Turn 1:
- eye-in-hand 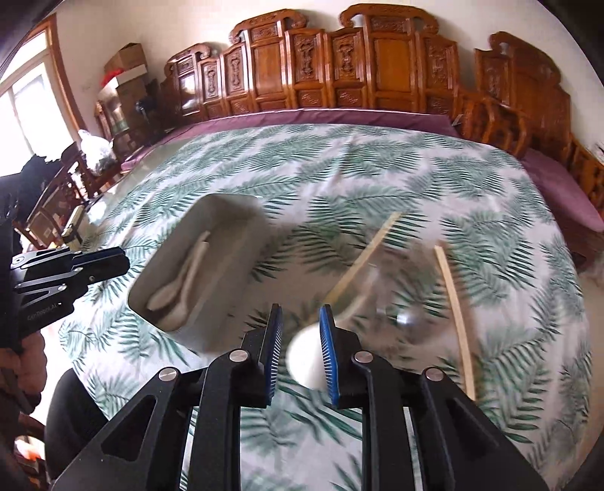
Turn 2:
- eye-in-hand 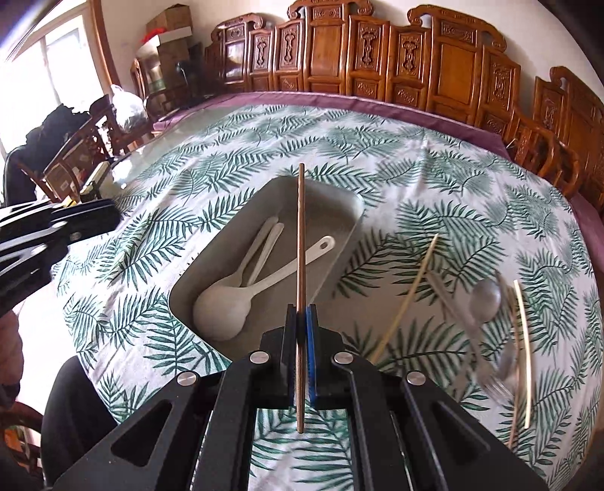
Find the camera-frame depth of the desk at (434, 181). Estimated at 341mm.
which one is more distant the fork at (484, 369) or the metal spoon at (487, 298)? It would be the metal spoon.
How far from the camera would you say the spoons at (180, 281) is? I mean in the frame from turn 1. The depth is 295mm.
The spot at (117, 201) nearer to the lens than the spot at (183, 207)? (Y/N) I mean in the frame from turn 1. N
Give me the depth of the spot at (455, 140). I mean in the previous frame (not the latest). Depth: 467mm.
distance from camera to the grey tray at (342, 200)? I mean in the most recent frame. The grey tray at (342, 200) sits about 264mm away.
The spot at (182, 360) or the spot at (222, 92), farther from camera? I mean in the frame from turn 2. The spot at (222, 92), it's more distant.
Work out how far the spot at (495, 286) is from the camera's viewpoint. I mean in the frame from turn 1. The spot at (495, 286) sits about 219mm away.
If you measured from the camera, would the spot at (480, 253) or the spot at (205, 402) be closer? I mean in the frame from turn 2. The spot at (205, 402) is nearer the lens.
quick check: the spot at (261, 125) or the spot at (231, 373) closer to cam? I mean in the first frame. I'd say the spot at (231, 373).
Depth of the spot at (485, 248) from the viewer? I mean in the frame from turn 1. Roughly 257mm.
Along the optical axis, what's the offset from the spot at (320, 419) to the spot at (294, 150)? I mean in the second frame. It's 264mm deeper.
